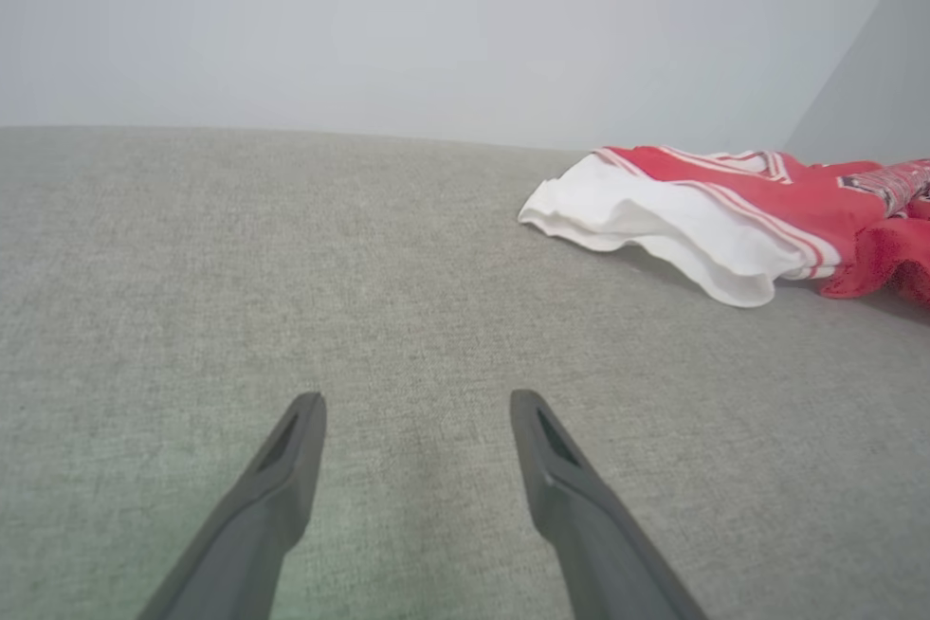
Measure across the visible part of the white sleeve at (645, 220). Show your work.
Physical size: about 12.3 cm
Edges: (545, 181), (782, 273)
Size in pixels = sqrt((782 - 545)^2 + (273 - 181)^2) = 254 px
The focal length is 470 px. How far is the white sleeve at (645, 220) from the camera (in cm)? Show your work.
Depth = focal length * physical size / size in pixels = 470 * 12.3 / 254 = 22.8 cm
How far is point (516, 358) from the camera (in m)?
0.174
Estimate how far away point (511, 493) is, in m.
0.140
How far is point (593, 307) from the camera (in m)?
0.201
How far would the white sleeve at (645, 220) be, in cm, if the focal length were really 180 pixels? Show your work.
Depth = focal length * physical size / size in pixels = 180 * 12.3 / 254 = 8.7 cm
